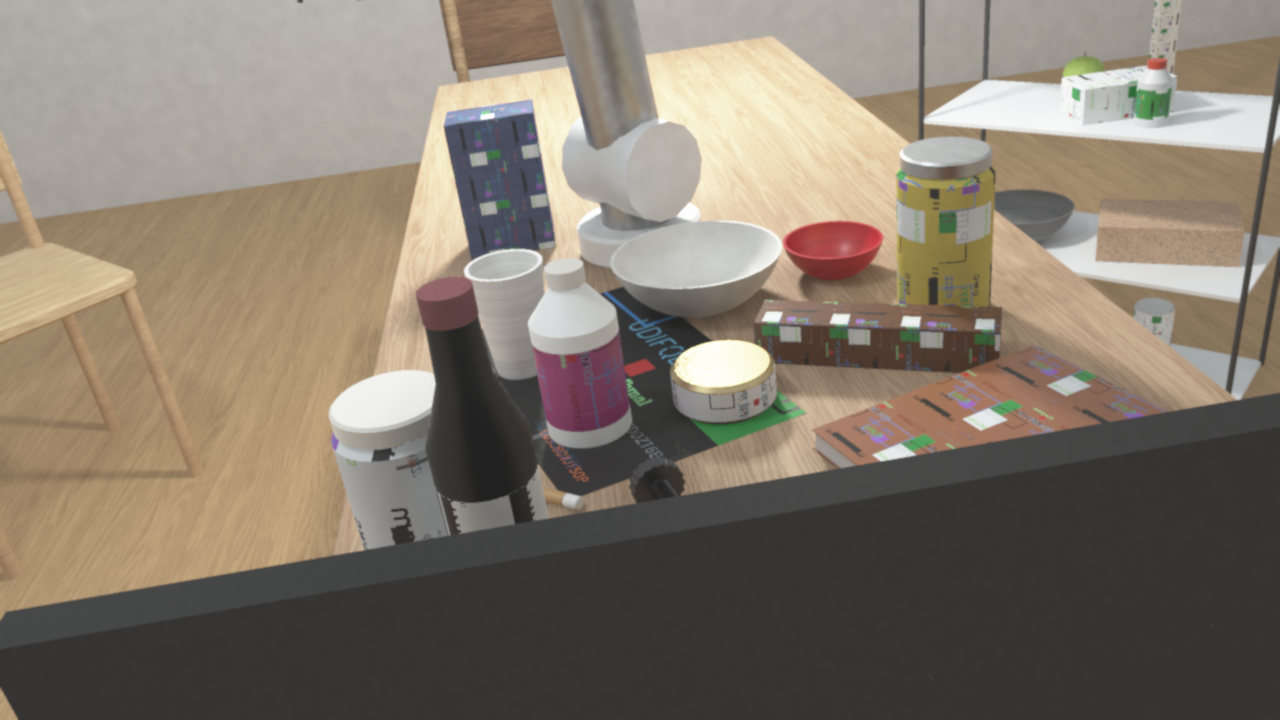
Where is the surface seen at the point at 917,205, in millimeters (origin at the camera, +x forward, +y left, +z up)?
(885, -235, 131)

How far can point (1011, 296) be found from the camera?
3.173 feet

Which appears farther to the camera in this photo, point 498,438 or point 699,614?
point 498,438

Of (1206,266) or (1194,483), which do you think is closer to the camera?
(1194,483)

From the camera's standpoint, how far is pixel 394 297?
1143 millimetres

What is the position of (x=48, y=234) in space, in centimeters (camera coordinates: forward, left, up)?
(386.3, 218.4, 46.3)

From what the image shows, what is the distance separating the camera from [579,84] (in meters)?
1.067

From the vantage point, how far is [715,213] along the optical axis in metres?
1.251

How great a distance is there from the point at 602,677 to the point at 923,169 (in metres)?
0.615

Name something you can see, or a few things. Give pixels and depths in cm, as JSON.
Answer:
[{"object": "can", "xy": [723, 382], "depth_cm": 82.0}, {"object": "box", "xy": [500, 177], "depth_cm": 117.1}]

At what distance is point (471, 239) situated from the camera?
3.938 feet

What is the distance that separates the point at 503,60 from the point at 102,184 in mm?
2409

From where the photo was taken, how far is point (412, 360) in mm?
1001

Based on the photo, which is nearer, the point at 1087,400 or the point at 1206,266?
the point at 1087,400

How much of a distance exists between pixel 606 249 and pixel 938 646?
0.781 metres

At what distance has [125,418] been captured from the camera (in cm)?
248.4

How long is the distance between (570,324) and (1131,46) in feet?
13.559

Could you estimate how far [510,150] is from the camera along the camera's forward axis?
1.158m
